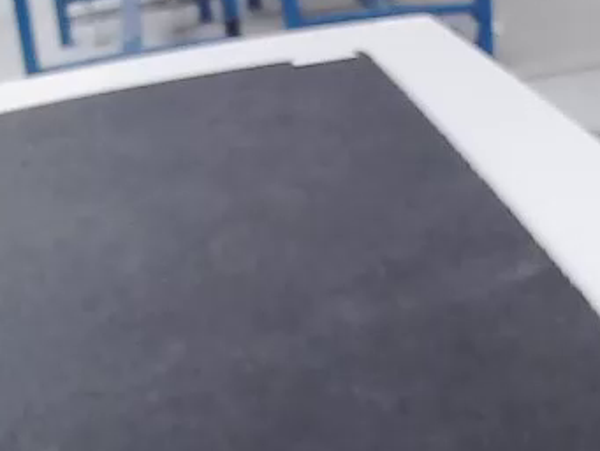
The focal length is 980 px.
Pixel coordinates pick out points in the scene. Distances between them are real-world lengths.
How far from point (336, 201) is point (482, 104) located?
9.17 inches

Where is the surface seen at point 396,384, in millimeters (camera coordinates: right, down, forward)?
(47, 76, 462)

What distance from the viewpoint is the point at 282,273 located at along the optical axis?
0.580 m

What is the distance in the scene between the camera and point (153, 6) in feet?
15.548

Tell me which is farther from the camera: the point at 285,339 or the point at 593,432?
the point at 285,339

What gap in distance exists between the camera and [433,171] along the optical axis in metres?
0.702

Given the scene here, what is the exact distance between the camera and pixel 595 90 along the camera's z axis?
345.6 centimetres

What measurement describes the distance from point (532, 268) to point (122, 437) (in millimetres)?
256

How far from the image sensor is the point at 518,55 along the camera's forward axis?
154.46 inches

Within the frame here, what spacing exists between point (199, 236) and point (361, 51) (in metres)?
0.456

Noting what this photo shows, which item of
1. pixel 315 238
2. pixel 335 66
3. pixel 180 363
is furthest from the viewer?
pixel 335 66

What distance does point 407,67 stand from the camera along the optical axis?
0.957 metres

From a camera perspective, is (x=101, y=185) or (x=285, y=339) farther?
(x=101, y=185)

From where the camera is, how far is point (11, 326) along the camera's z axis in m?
0.555

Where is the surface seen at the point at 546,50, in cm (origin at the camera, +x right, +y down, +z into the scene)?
(104.9, -76.3, 396.6)

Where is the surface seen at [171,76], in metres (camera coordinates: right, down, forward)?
(-0.136, -0.160, 1.020)

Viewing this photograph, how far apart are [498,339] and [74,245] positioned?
12.07 inches

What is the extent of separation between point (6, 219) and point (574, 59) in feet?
11.416

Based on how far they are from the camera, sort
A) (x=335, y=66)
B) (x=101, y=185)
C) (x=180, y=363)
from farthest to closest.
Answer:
1. (x=335, y=66)
2. (x=101, y=185)
3. (x=180, y=363)

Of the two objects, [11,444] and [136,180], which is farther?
[136,180]

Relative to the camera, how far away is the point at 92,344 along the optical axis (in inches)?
20.74

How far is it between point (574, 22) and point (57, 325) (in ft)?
13.550

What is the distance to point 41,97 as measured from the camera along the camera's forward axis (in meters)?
1.015
